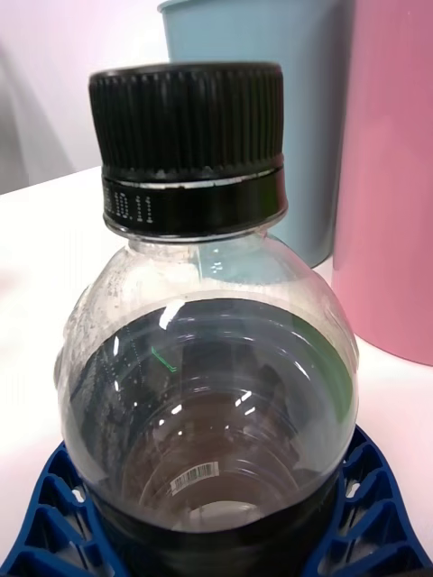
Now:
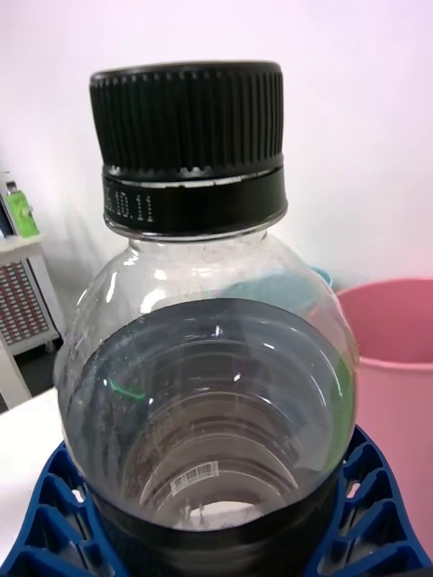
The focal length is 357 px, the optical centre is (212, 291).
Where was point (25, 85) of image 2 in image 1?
out of view
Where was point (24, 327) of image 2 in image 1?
out of view
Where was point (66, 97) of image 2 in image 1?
out of view
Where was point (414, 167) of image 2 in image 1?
out of view
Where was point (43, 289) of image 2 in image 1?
out of view
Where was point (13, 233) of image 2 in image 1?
out of view
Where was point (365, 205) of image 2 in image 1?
out of view
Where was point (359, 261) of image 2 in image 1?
out of view
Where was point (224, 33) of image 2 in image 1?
out of view
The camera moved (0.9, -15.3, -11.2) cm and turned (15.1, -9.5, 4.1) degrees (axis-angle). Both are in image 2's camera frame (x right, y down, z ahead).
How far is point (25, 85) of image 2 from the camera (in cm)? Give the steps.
In image 1: out of view, so can't triangulate
Depth ≈ 109.2 cm
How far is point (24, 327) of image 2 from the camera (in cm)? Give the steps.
In image 1: out of view, so can't triangulate
Depth ≈ 295.9 cm
